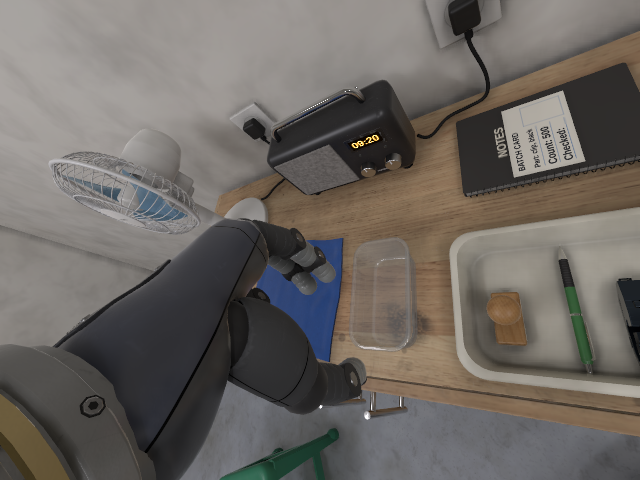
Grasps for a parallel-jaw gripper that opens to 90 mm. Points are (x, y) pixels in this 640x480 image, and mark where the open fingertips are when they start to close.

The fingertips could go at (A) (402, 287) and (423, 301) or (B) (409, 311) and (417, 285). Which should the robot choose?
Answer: A

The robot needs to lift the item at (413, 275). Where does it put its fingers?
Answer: [[403, 300], [424, 301]]

